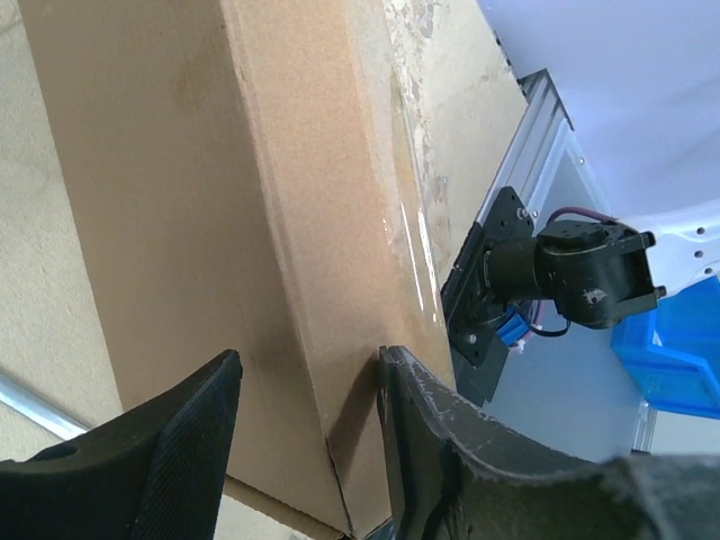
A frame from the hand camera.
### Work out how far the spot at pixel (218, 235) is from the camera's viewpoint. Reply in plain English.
In this image, the depth of the spot at pixel (218, 235) is roughly 0.150 metres.

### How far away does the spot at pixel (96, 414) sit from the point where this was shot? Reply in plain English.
From where the picture was taken, the spot at pixel (96, 414) is about 0.255 metres away.

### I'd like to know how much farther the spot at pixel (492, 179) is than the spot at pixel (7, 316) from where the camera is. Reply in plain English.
The difference in camera distance, the spot at pixel (492, 179) minus the spot at pixel (7, 316), is 0.314 metres.

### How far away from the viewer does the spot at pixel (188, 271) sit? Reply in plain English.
The camera sees the spot at pixel (188, 271) at a depth of 0.170 metres.

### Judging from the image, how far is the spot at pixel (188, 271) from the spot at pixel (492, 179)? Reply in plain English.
The segment joining the spot at pixel (188, 271) and the spot at pixel (492, 179) has a length of 0.439 metres.

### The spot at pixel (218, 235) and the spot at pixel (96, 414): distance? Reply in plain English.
The estimated distance from the spot at pixel (96, 414) to the spot at pixel (218, 235) is 0.170 metres.

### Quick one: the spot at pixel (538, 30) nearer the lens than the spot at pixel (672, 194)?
yes

